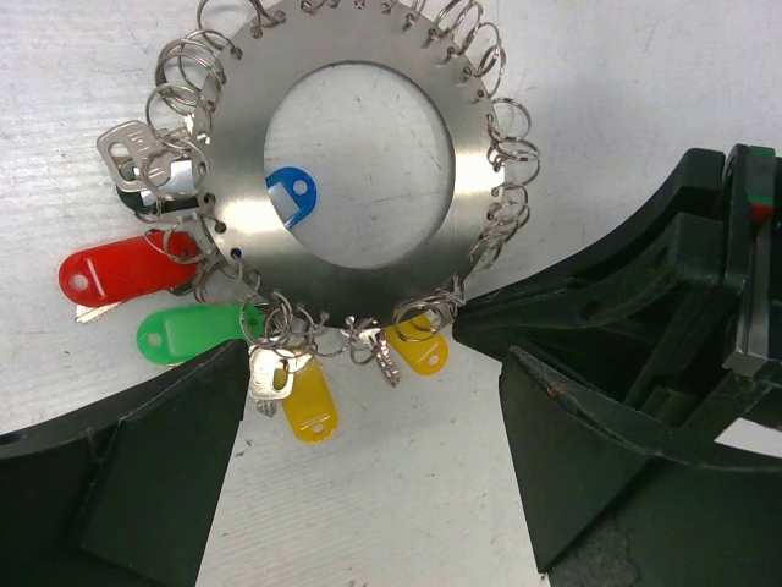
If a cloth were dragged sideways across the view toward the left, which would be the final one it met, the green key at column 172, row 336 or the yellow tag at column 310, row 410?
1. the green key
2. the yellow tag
1
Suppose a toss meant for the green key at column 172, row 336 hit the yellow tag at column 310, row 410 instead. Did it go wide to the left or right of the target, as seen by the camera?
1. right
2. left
1
